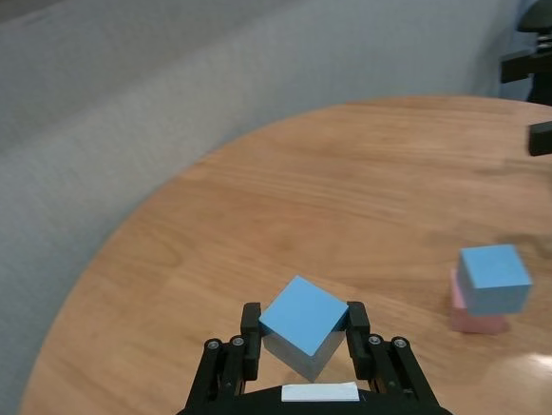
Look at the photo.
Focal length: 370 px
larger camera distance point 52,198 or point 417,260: point 52,198
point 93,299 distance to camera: 34.6 centimeters
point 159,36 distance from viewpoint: 39.6 centimeters
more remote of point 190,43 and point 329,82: point 329,82
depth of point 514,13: 109.8 centimeters
